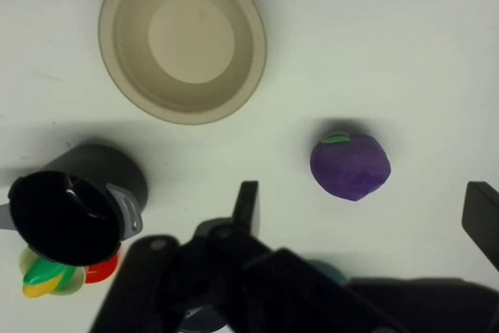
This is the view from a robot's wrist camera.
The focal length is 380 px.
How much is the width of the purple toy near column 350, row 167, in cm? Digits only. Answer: 7.8
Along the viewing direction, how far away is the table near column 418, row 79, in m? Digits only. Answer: 0.405
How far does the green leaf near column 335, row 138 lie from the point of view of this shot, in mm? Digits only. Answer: 398
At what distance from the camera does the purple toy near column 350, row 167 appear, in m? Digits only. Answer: 0.377
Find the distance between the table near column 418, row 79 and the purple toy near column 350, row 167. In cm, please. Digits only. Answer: 12.3
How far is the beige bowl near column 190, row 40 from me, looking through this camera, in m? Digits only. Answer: 0.387
